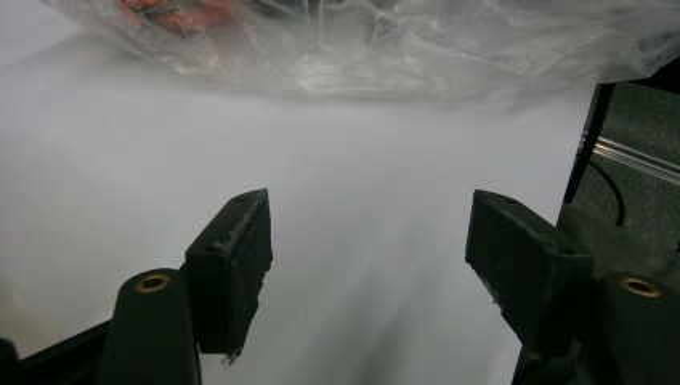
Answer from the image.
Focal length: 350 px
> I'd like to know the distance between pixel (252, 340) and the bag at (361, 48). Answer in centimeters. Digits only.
21.0
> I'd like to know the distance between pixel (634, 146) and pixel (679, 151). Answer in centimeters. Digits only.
14.2
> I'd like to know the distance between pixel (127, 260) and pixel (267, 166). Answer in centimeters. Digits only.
8.0
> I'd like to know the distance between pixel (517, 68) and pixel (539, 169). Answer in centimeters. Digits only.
9.3
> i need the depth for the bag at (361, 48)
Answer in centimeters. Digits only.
25.7
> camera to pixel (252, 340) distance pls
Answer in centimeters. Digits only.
13.6
